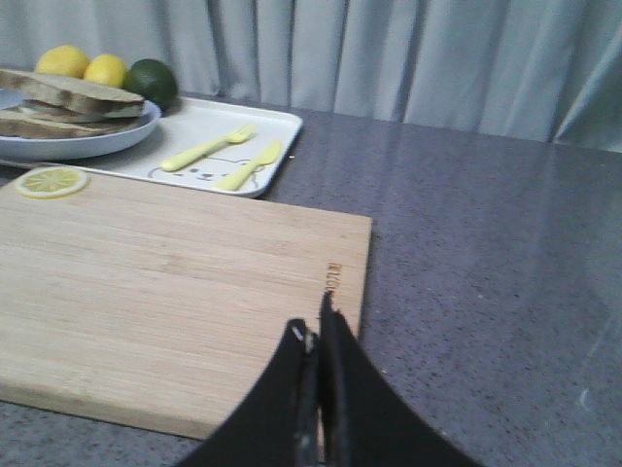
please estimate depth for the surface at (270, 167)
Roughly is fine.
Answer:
550 mm.
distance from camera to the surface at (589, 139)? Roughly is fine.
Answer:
Looks like 714 mm.
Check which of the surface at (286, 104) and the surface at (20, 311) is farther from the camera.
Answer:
Probably the surface at (286, 104).
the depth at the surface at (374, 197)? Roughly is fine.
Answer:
Close to 514 mm.
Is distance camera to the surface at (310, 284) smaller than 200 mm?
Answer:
No.
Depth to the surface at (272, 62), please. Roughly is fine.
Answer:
The depth is 740 mm.
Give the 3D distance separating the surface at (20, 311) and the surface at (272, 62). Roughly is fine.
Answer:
Roughly 549 mm.
